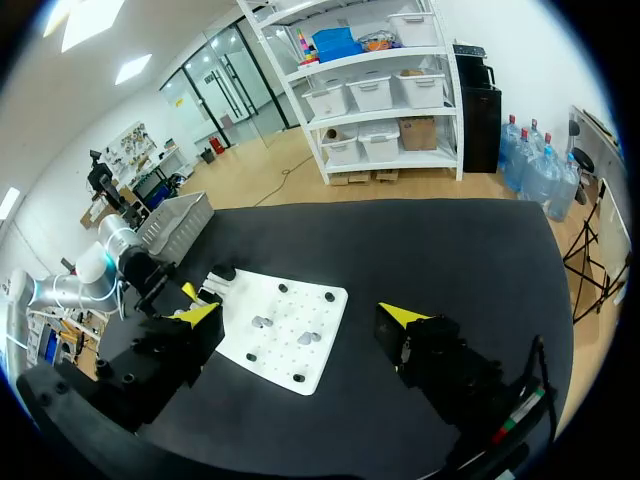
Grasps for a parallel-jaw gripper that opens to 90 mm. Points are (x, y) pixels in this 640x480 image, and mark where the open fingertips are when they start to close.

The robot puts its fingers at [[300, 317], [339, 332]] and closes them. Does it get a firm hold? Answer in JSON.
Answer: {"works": false, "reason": "misses"}

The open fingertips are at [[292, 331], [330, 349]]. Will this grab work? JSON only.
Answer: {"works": true}

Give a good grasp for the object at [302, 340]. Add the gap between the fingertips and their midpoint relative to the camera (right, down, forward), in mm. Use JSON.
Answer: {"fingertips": [[295, 345], [325, 334]], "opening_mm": 43, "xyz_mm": [5, 139, 251]}

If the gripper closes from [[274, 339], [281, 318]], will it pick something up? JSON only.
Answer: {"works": false, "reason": "misses"}

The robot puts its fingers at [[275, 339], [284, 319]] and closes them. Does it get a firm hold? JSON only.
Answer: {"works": false, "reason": "misses"}

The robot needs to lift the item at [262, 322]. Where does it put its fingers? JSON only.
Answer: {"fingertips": [[256, 341], [275, 309]]}

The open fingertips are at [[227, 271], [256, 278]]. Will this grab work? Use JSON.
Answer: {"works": false, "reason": "finger_hits_object"}

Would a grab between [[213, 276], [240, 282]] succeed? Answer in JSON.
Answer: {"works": true}

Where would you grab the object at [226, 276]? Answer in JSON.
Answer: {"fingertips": [[213, 276], [243, 275]]}

